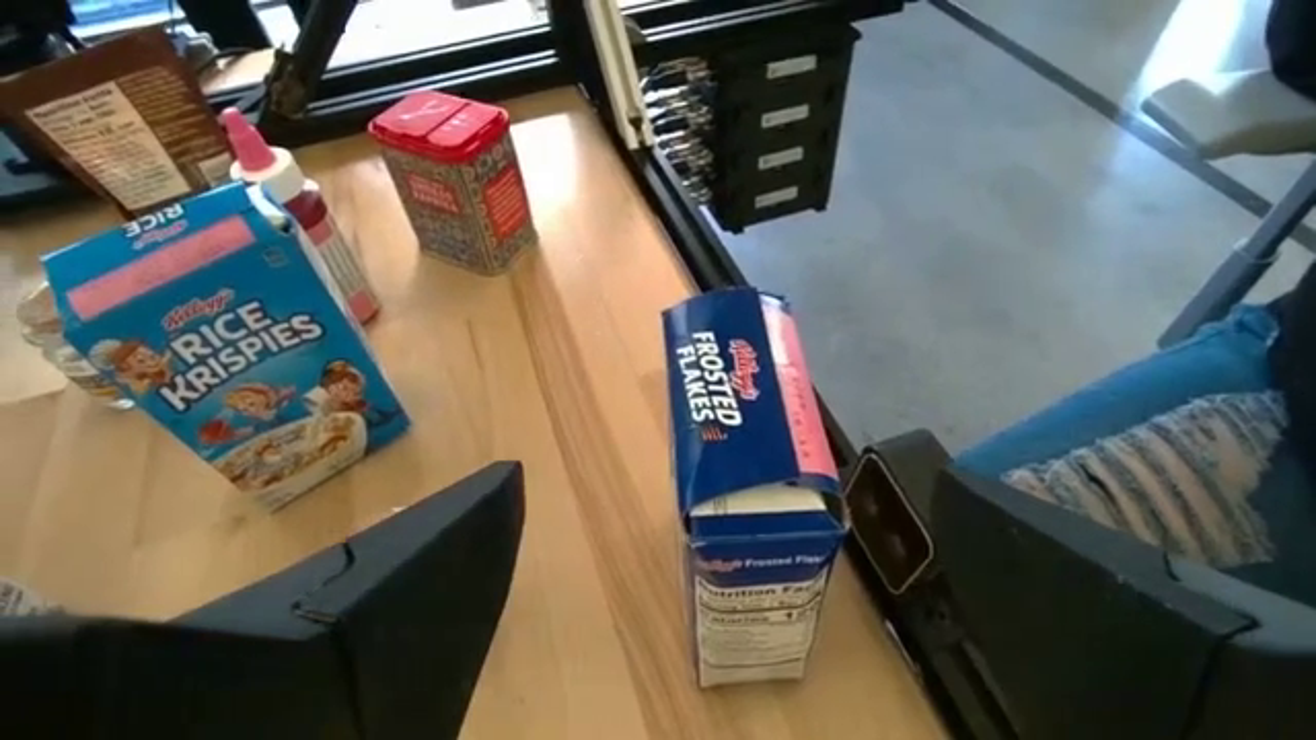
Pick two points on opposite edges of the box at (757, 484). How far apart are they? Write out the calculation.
Actual span ~ 3.7 cm
Edge pixels: (678, 494), (837, 475)
Apparent span = sqrt((837 - 678)**2 + (494 - 475)**2) = 160 px
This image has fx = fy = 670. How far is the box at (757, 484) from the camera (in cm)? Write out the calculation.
Depth = focal length * actual span / apparent span = 670 * 3.7 / 160 = 15.5 cm
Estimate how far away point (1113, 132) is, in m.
1.88
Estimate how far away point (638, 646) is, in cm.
25.4
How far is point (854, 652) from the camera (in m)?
0.25
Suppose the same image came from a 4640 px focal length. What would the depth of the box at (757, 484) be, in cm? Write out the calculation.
Depth = focal length * actual span / apparent span = 4640 * 3.7 / 160 = 107.3 cm
